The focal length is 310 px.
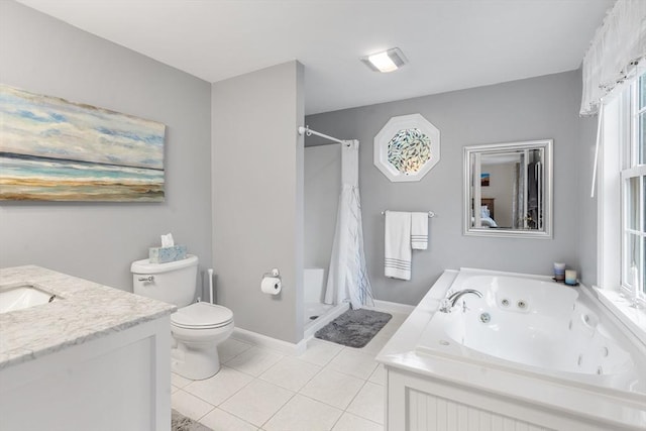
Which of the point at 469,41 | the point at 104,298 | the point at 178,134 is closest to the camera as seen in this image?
the point at 104,298

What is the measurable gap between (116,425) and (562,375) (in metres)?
1.46

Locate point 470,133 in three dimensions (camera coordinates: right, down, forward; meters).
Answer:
(1.37, -0.76, 2.85)

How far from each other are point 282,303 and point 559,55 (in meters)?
2.74

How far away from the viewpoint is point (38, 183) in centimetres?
171

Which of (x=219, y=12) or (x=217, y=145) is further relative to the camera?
(x=217, y=145)

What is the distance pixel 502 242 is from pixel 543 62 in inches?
57.8

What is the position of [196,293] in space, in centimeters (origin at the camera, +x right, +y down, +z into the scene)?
(-107, 66, 260)

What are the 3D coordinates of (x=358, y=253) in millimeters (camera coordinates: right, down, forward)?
(373, 400, 3209)

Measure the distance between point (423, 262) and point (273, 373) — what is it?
1.77m

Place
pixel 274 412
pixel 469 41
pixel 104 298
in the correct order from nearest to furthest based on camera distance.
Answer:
pixel 104 298, pixel 274 412, pixel 469 41

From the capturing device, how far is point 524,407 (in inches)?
40.8

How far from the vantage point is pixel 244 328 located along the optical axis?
2.59 meters

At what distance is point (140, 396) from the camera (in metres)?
0.89

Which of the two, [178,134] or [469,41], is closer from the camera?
[469,41]

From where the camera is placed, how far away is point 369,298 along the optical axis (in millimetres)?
3281

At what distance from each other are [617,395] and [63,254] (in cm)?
268

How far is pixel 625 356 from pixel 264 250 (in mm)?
2140

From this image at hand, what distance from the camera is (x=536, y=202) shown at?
2.62 metres

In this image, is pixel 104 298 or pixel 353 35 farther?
pixel 353 35

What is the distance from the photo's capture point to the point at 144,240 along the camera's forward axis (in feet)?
7.36

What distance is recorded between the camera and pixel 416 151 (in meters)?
3.12

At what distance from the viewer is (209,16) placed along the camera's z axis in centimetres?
179
